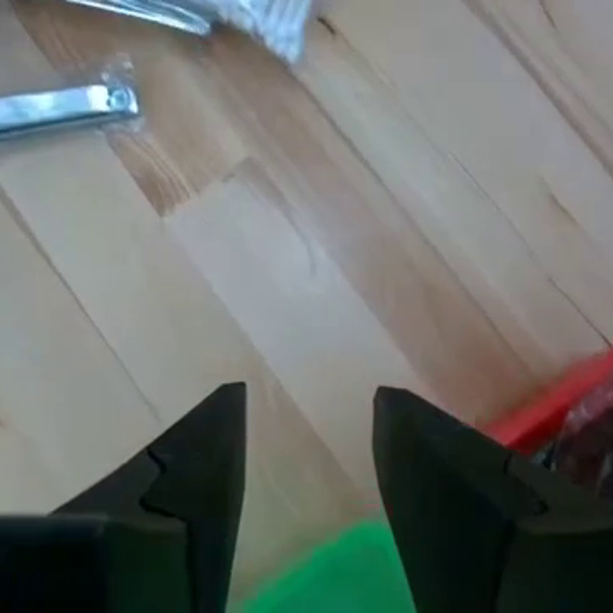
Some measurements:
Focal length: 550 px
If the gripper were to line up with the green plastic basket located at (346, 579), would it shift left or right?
Right, that's it.
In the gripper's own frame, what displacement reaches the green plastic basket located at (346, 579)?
You'd move 13 mm to the right, 64 mm down and 16 mm forward.
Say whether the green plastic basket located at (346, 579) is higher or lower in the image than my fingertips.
In the image, the green plastic basket located at (346, 579) appears lower than the fingertips.
